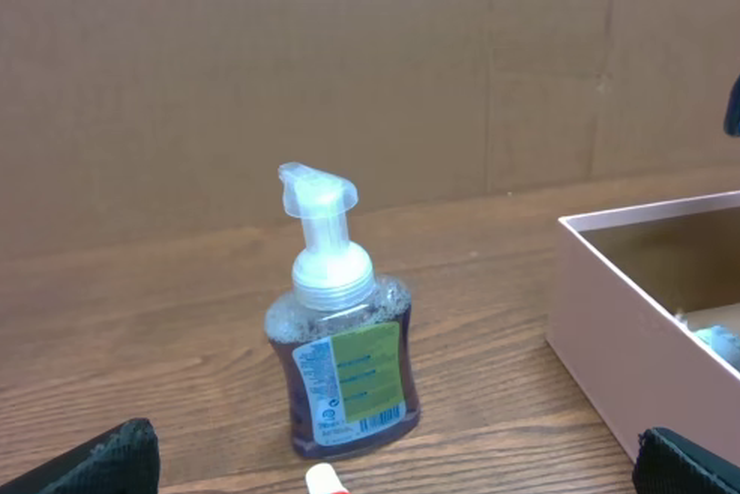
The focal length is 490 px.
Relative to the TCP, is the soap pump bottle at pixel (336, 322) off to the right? No.
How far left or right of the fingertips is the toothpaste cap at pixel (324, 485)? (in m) Left: 0.04 metres.
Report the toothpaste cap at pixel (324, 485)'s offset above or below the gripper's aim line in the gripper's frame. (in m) Down: 0.14 metres.
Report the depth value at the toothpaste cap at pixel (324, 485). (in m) Roughly 0.26 metres.
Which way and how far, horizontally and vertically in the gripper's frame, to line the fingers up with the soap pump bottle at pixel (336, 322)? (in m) Left: 0.03 metres, down: 0.06 metres.
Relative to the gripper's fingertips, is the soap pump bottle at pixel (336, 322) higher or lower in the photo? Higher.
